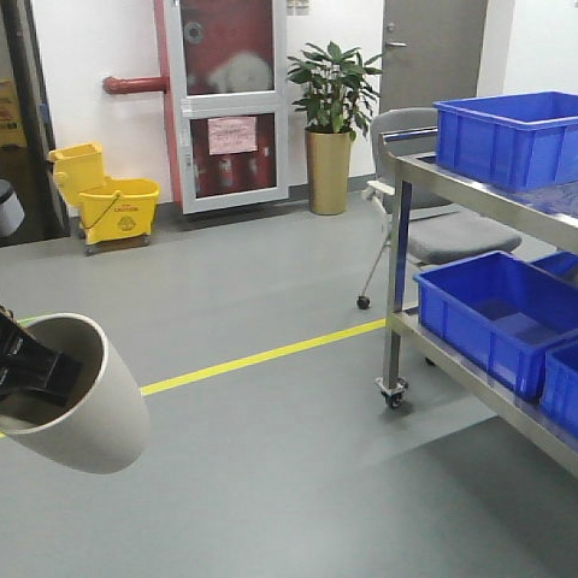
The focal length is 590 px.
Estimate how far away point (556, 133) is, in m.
1.455
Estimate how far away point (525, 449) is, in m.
1.927
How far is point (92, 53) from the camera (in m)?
3.252
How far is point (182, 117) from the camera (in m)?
3.261
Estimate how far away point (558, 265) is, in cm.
191.9
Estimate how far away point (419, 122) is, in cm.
257.5
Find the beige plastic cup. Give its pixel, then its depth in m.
(104, 425), 0.352 m
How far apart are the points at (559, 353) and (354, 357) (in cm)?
107.9
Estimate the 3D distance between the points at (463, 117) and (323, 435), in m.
1.072
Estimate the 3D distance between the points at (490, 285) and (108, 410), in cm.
175.2
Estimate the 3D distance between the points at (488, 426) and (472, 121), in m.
1.010
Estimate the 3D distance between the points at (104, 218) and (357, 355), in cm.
171.4
